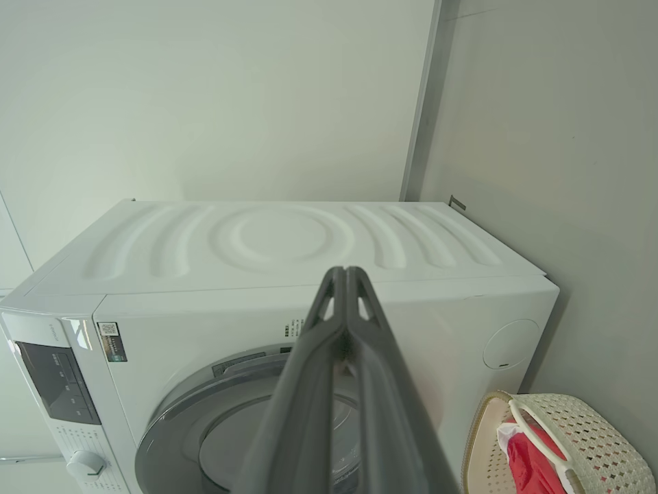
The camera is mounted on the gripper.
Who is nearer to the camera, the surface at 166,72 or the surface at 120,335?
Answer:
the surface at 120,335
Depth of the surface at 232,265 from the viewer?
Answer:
56.5 centimeters
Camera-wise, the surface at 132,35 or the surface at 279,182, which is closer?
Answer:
the surface at 132,35
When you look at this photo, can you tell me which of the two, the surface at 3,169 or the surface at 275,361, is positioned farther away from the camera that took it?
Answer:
the surface at 3,169
